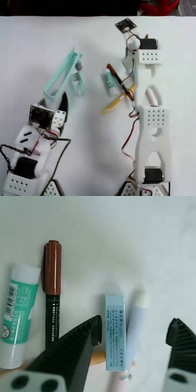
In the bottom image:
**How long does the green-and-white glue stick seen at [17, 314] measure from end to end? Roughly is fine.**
It's 8 cm long.

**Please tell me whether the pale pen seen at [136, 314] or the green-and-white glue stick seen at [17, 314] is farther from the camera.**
It would be the pale pen.

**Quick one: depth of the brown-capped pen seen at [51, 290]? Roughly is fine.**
Roughly 14 cm from the viewpoint.

